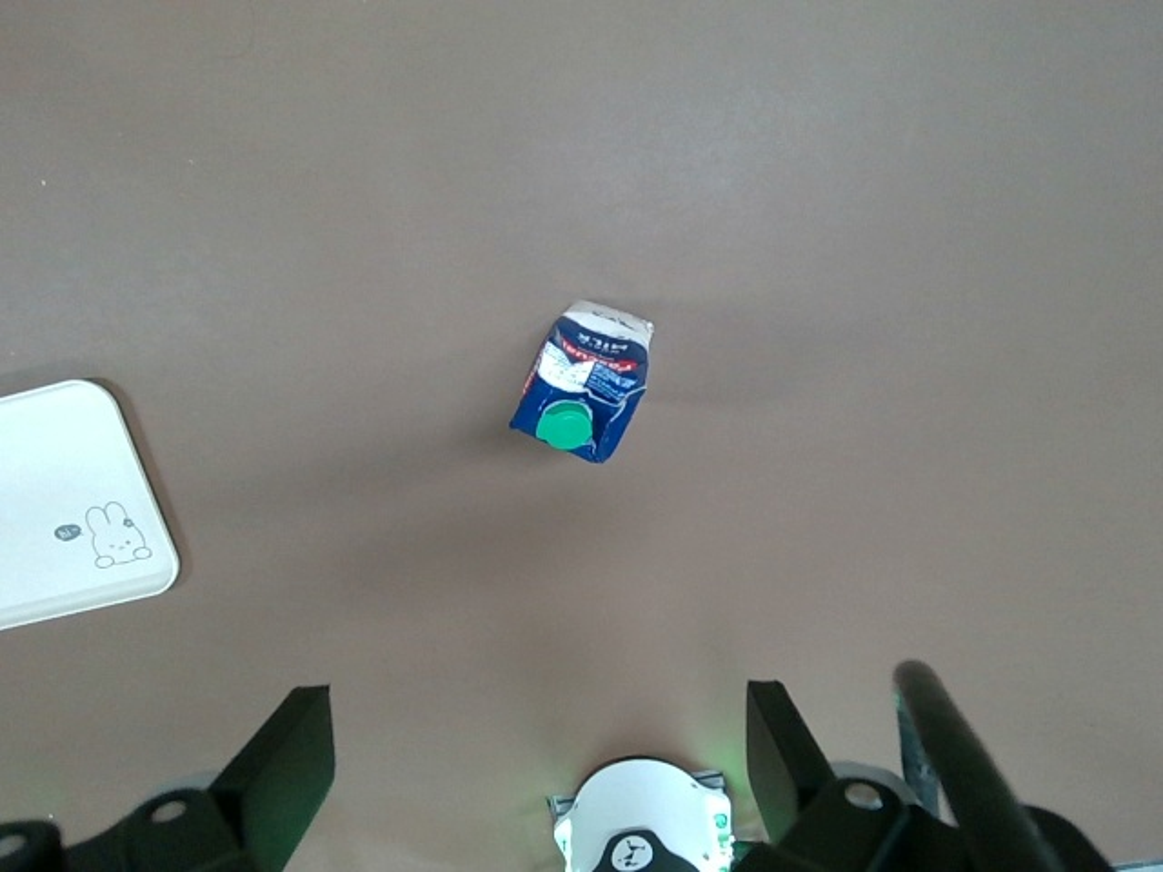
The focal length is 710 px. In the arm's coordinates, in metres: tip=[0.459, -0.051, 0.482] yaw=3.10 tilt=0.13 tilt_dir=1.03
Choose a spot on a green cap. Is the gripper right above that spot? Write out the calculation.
Green cap: at (567, 422)
Spot straight below the gripper: (592, 428)
Error right in the image ≈ -0.016 m
Error up in the image ≈ 0.004 m
Image right, in the arm's axes = (cos(yaw), sin(yaw)) = (cos(3.10), sin(3.10)) = (-0.999, 0.042)
Image up, in the arm's axes = (-sin(yaw), cos(yaw)) = (-0.042, -0.999)
Move = error right * image right + error up * image up = -0.016 * (-0.999, 0.042) + 0.004 * (-0.042, -0.999) = (0.016, -0.005) m
New position = tip + move = (0.459, -0.051) + (0.016, -0.005) = (0.475, -0.056) m
Length of the move = sqrt(0.016^2 + (-0.005)^2) = 0.017 m
Lined up (within 0.02 m)? 0.017 < 0.02, so yes
